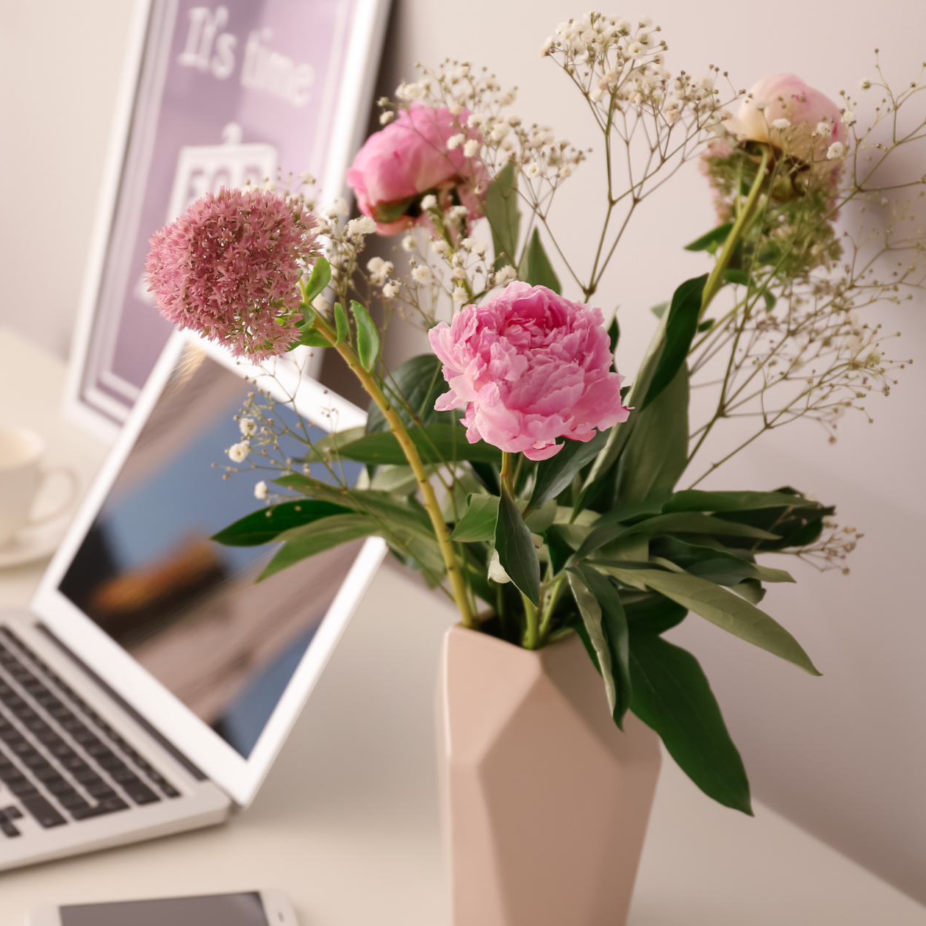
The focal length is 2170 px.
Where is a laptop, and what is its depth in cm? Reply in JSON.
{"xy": [67, 666], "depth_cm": 138.0}
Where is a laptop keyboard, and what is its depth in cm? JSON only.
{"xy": [12, 729], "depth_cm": 130.7}
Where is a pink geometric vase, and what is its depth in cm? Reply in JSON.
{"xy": [539, 785], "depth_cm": 108.2}
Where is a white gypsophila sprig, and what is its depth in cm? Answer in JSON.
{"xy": [835, 273], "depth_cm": 119.2}
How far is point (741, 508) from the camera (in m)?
1.073
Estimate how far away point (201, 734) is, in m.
1.282
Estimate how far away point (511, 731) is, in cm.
107.5
